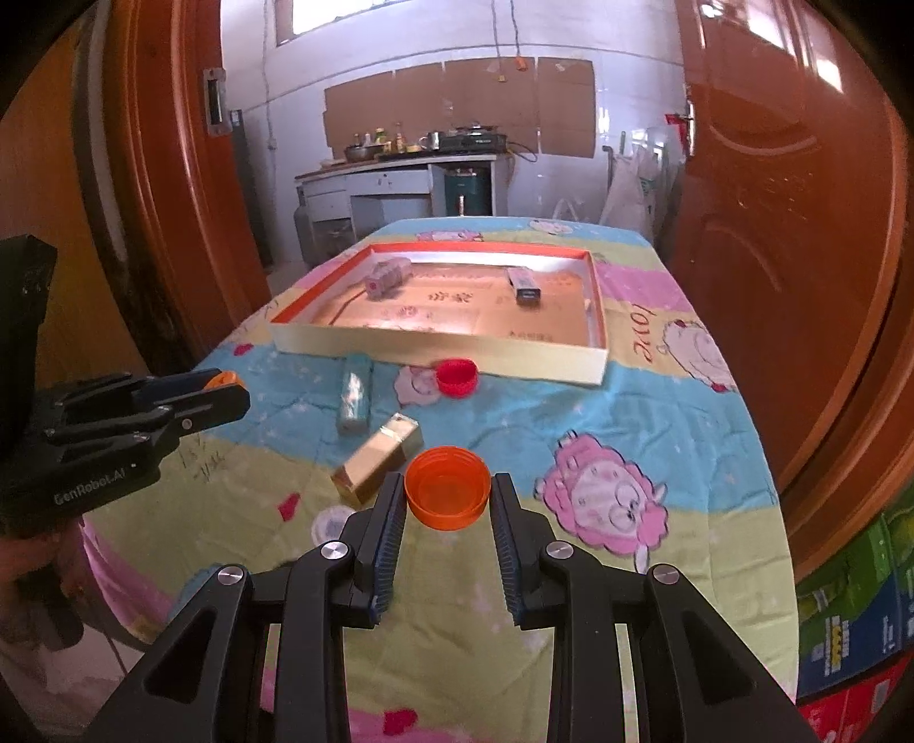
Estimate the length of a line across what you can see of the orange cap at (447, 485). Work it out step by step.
Actual size ≈ 3.0 cm
Edge pixels: (447, 446), (447, 530)
Apparent size = 530 - 446 = 84 px
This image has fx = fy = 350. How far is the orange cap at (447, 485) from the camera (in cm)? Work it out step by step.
Depth = focal length × actual size / apparent size = 350 × 3.0 / 84 = 12.5 cm
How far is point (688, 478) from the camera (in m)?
0.18
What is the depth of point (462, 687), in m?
0.11
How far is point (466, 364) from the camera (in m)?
0.26
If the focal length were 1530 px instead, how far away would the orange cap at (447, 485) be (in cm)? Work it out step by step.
Depth = focal length × actual size / apparent size = 1530 × 3.0 / 84 = 54.6 cm
